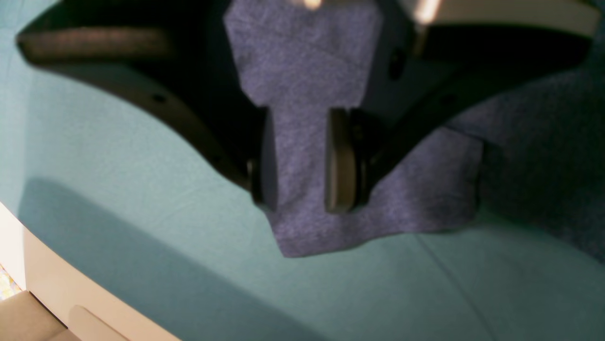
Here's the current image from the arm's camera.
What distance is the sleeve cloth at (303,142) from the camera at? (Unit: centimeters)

20.3

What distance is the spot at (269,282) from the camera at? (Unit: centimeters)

23.8

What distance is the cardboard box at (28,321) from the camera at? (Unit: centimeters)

34.2

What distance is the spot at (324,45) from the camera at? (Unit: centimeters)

18.9

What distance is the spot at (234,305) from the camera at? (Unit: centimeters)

25.5

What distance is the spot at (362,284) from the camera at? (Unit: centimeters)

21.1

